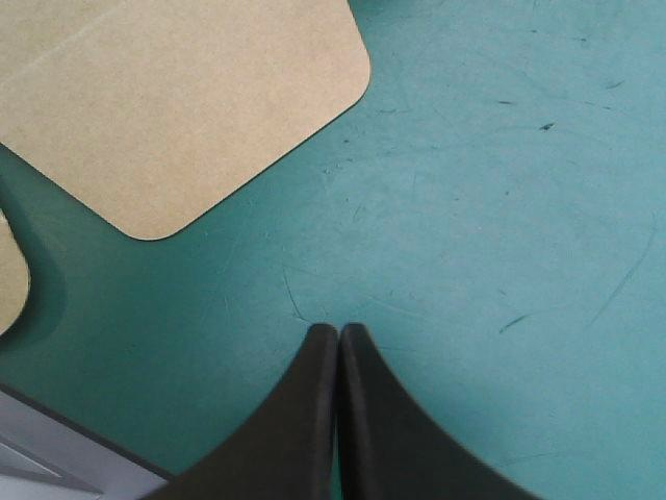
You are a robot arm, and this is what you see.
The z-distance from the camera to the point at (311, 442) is 73 mm.
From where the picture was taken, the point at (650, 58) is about 208 mm away.
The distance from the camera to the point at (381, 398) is 86 mm.
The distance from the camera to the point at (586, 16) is 213 mm.
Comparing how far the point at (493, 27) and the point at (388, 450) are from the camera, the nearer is the point at (388, 450).
